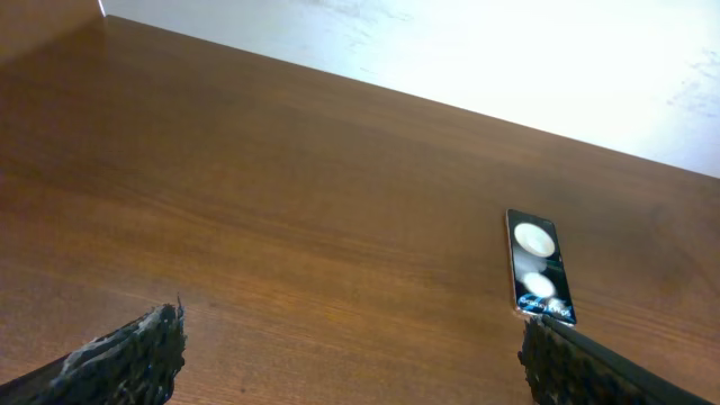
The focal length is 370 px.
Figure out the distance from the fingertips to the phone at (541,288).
About 16.0 in.

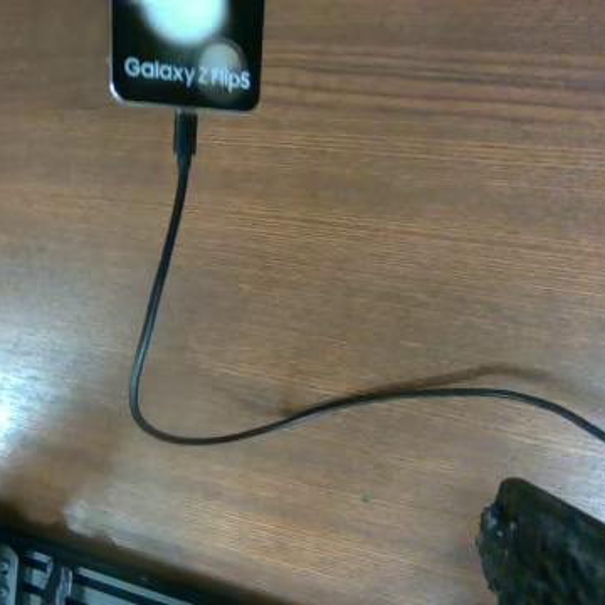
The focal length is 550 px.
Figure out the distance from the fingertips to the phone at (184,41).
About 8.3 in.

